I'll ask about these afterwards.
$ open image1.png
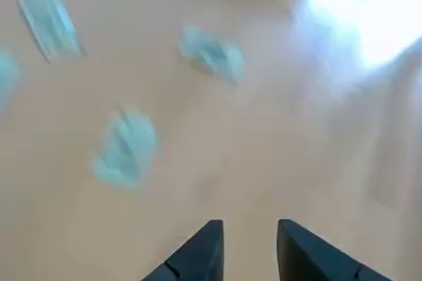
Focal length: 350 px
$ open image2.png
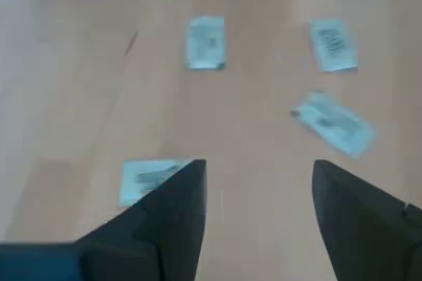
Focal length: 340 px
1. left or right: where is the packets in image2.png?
right
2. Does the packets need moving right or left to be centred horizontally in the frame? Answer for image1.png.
right
